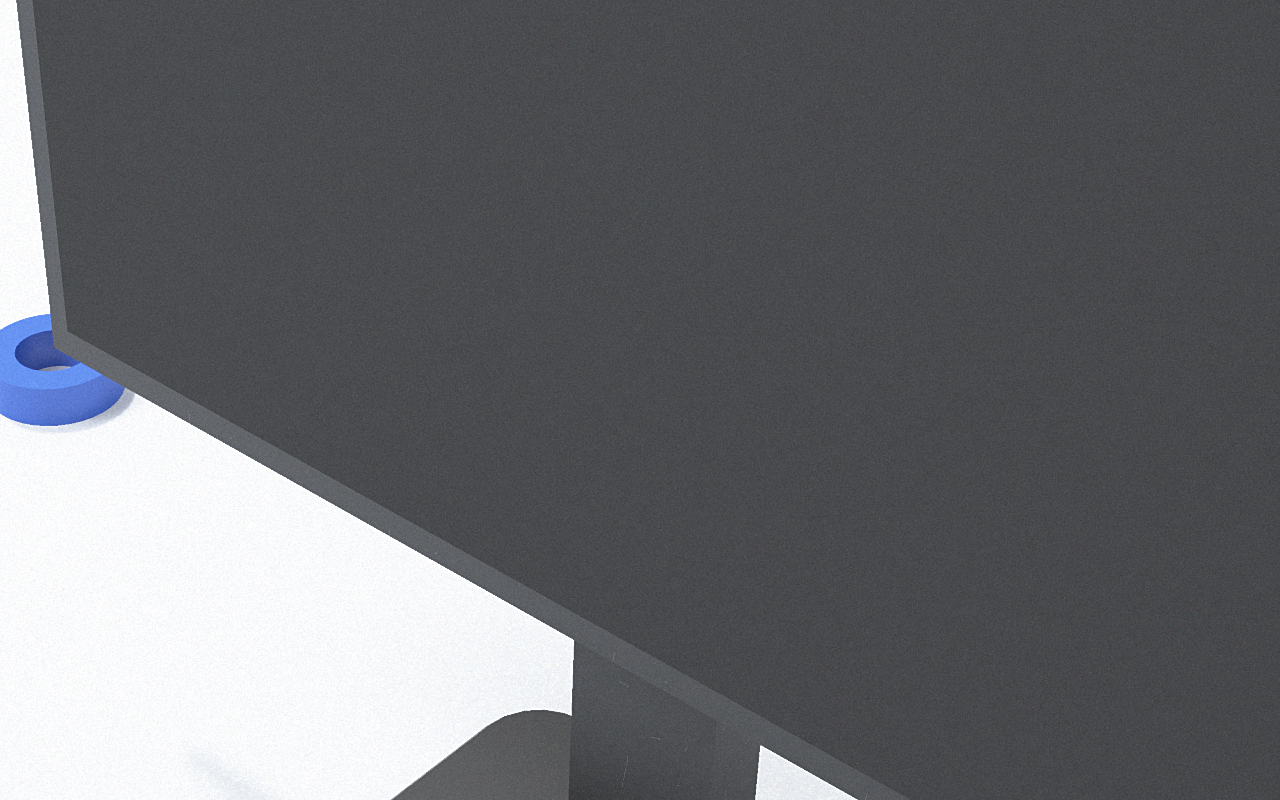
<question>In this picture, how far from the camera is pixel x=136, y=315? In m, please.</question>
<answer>Somewhere near 0.832 m.</answer>
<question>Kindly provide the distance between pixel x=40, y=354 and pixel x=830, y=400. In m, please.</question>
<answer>About 0.554 m, straight-line.</answer>
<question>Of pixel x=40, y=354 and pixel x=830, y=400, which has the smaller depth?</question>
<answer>Pretty sure it's pixel x=830, y=400.</answer>
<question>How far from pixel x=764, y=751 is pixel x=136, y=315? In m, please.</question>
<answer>Around 0.280 m, point to point.</answer>
